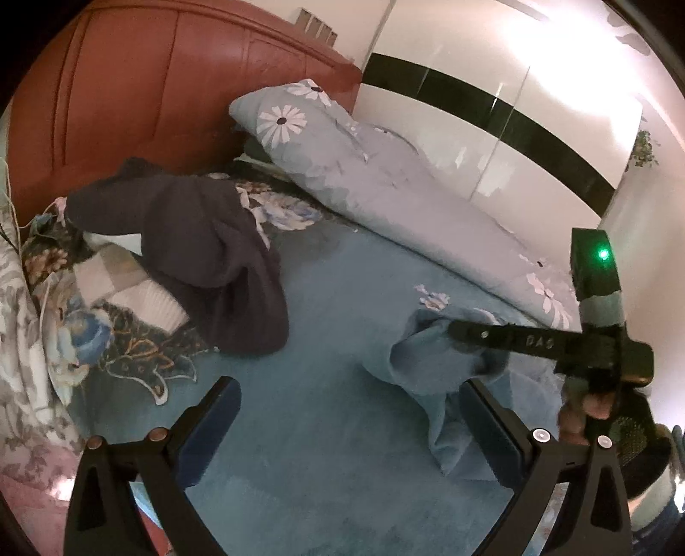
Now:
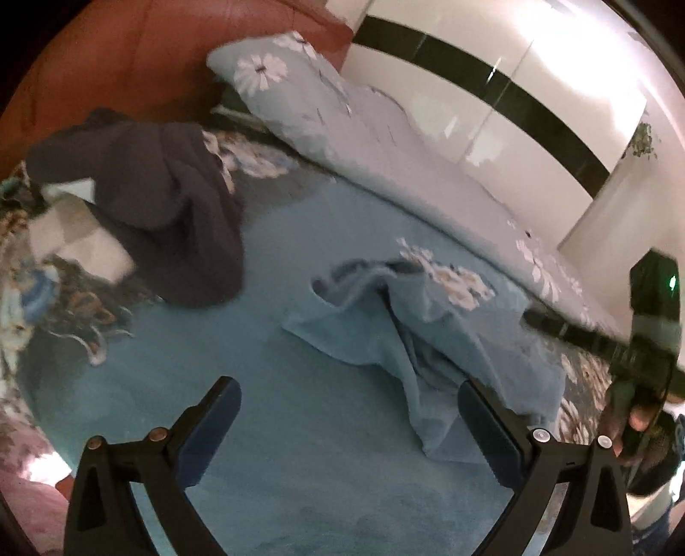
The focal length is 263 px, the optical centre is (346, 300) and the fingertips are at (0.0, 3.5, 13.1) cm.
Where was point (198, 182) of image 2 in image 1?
[244, 246]
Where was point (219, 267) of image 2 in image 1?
[269, 323]
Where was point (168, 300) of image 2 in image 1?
[223, 349]
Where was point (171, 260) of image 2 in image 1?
[222, 313]
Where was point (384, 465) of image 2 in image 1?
[403, 484]
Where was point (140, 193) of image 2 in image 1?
[188, 252]
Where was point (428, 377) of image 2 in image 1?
[448, 410]
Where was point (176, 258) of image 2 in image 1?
[226, 312]
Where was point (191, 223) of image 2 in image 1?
[242, 285]
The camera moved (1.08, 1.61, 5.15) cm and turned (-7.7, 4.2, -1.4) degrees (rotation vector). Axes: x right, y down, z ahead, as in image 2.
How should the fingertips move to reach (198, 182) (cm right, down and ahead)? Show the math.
In image 1: (244, 246)
Lens distortion: too large to triangulate
Estimated depth ≈ 21.2 cm
Right of the camera ≈ -14.7 cm
Down from the camera ≈ -11.8 cm
Offset = (right, down, depth) - fingertips = (-14.7, -11.8, 21.2) - (0.0, 3.5, 13.1) = (-14.7, -15.3, 8.1) cm
Would closing now pinch that exact spot? no
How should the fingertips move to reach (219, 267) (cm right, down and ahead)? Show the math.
In image 1: (269, 323)
Lens distortion: too large to triangulate
Estimated depth ≈ 22.0 cm
Right of the camera ≈ -11.6 cm
Down from the camera ≈ -3.0 cm
Offset = (right, down, depth) - fingertips = (-11.6, -3.0, 22.0) - (0.0, 3.5, 13.1) = (-11.6, -6.5, 8.9) cm
Would closing now pinch that exact spot? no
